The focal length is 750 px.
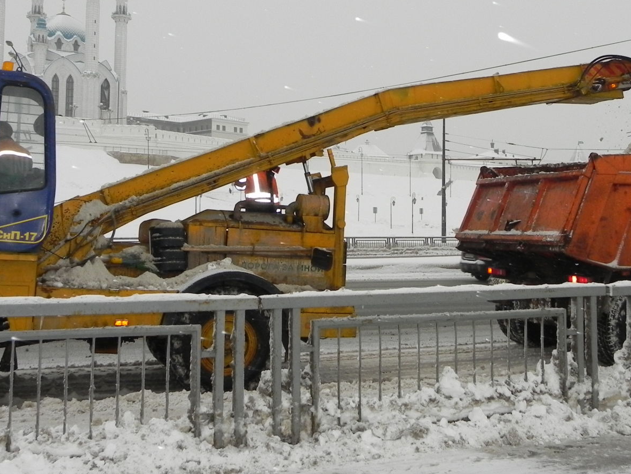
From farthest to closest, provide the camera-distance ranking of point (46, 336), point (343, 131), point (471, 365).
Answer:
point (343, 131) > point (471, 365) > point (46, 336)

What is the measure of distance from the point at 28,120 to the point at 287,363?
3369 mm

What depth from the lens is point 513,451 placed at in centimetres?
522

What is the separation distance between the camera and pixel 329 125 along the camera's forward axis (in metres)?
7.91

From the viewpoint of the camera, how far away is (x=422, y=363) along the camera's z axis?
5711 mm

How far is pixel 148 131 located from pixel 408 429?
74269 millimetres

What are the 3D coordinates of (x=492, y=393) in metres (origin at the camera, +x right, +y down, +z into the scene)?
(1.33, 1.17, 5.65)

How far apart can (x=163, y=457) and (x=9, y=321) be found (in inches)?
93.8

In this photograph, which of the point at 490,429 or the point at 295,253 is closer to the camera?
the point at 490,429

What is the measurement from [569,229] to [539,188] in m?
0.94

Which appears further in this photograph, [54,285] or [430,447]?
[54,285]

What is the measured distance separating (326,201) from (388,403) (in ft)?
9.65

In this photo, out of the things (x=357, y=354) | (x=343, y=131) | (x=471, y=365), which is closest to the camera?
(x=471, y=365)

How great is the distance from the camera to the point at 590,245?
8.47 m

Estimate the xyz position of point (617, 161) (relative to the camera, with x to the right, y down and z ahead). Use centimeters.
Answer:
(348, -87, 844)

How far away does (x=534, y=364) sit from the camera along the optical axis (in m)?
5.81

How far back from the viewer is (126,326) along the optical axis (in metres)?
5.14

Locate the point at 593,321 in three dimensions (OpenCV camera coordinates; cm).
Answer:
(220, 67, 586)

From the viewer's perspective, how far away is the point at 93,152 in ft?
228

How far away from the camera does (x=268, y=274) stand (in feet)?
24.7

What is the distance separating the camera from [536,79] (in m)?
8.88

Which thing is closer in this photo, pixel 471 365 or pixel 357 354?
pixel 471 365

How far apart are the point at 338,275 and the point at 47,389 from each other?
2920mm
